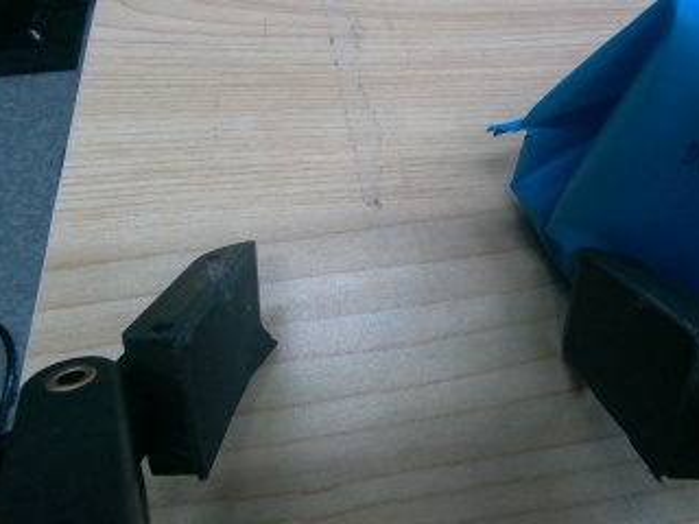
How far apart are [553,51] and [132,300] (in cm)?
14.4

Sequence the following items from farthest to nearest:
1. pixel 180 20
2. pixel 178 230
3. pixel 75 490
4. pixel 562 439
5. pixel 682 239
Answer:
pixel 180 20 → pixel 178 230 → pixel 562 439 → pixel 682 239 → pixel 75 490

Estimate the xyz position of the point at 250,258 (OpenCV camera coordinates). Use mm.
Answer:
(-18, -1, 88)

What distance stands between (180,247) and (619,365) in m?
0.10

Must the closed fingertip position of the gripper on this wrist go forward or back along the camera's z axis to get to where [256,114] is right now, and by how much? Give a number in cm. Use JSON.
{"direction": "forward", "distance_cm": 2.5}

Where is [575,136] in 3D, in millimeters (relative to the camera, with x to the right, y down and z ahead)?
(42, -23, 86)

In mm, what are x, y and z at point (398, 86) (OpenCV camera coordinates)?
(15, -53, 143)

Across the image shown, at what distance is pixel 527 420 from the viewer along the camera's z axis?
0.10 metres

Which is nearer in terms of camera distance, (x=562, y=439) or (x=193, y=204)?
(x=562, y=439)

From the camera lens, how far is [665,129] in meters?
0.07

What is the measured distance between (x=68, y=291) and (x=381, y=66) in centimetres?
10.7

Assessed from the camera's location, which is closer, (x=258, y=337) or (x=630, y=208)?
(x=630, y=208)

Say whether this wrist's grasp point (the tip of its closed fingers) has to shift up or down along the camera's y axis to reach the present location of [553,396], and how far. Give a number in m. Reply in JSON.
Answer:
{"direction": "down", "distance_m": 0.021}

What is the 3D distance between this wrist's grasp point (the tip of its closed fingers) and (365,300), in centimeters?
1.2

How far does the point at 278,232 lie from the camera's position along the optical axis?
119mm

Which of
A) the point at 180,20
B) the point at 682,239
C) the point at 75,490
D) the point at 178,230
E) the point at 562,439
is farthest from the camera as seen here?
the point at 180,20

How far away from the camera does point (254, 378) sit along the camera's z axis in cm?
10.1

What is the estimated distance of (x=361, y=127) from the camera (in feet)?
0.44

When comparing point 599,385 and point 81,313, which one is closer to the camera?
point 599,385

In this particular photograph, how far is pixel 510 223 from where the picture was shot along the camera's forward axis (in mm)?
118

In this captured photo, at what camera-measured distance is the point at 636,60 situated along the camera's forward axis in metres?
0.07

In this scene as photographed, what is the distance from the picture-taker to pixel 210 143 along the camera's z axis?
0.437 ft

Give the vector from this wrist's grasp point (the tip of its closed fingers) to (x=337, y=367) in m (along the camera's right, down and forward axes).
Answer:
(-0.017, 0.015, -0.011)

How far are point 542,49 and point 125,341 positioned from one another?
0.15 m

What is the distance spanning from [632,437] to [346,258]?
0.07m

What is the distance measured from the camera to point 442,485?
90 mm

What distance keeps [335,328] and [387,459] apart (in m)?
0.03
